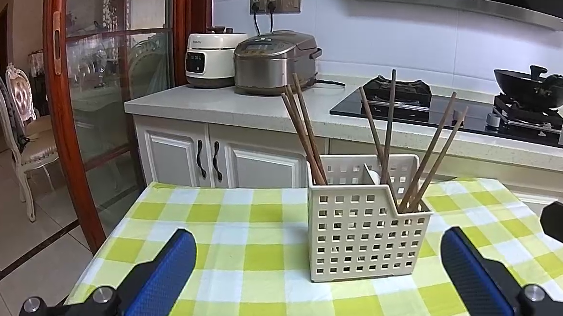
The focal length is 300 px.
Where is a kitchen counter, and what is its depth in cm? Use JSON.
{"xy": [223, 101], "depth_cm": 91.5}
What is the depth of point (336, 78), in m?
1.254
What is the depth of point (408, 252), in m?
0.352
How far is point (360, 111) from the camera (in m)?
0.795
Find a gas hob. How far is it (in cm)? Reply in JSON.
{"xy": [479, 114], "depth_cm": 84.9}
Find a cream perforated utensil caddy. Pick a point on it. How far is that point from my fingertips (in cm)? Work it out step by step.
Where the fingertips would meet: at (318, 226), depth: about 13.1 cm
Cream perforated utensil caddy: at (361, 234), depth: about 33.2 cm
Ahead = object depth - fingertip depth = 33.2 - 13.1 = 20.1 cm
Right of the fingertips: about 4.9 cm
Down from the fingertips: about 6.4 cm
Distance = sqrt(ahead^2 + right^2 + down^2) = sqrt(20.1^2 + 4.9^2 + 6.4^2) = 21.7 cm
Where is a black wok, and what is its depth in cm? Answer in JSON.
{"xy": [534, 86], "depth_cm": 68.7}
